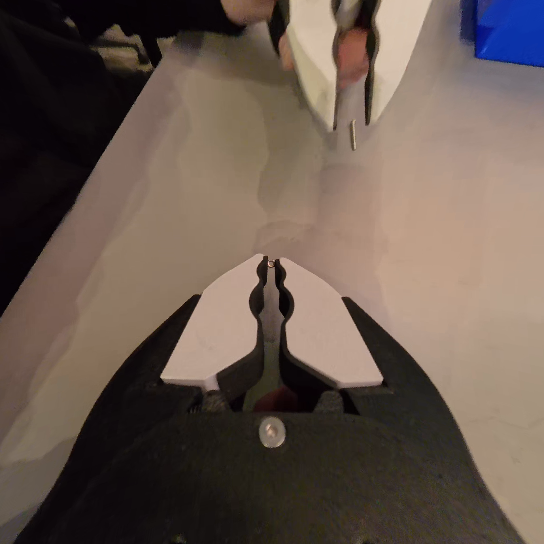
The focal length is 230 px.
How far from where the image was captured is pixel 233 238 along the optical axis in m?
0.181

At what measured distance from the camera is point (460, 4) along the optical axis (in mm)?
269

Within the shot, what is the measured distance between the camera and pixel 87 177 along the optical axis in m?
0.204

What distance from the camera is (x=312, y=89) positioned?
12.8 cm

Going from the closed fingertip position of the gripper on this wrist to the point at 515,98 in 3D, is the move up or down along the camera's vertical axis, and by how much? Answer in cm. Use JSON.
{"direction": "up", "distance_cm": 15.9}

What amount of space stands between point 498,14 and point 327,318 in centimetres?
33.1

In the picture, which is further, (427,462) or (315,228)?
(315,228)

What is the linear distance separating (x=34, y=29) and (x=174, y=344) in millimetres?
260

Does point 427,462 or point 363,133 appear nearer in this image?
point 427,462

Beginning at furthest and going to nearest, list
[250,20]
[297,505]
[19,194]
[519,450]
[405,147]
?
[250,20]
[405,147]
[19,194]
[519,450]
[297,505]

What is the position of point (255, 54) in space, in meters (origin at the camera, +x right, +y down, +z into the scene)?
(-0.018, -0.239, 0.251)

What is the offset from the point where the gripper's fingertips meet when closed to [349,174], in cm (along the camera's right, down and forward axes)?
(6.6, -7.7, 5.2)

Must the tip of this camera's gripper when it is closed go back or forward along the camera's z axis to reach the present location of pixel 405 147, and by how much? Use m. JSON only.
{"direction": "forward", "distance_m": 0.060}

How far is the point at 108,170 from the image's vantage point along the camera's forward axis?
0.205 metres

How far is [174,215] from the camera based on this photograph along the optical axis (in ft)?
0.620

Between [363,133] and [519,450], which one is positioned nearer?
[519,450]

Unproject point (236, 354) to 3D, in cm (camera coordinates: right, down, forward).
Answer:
(-1.1, 2.6, 7.1)

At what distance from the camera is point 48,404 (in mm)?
145

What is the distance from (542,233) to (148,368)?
0.271m

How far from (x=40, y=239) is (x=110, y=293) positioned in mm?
75

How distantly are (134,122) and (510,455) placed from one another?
1.248 feet

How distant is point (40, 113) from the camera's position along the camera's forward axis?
169 millimetres

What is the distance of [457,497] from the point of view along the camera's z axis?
0.137ft

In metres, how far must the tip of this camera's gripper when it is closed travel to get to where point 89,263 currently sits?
0.145

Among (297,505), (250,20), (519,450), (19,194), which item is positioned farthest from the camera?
(250,20)

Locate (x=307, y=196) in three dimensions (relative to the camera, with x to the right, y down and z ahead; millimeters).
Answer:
(30, -64, 191)

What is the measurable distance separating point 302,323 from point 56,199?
0.222 meters
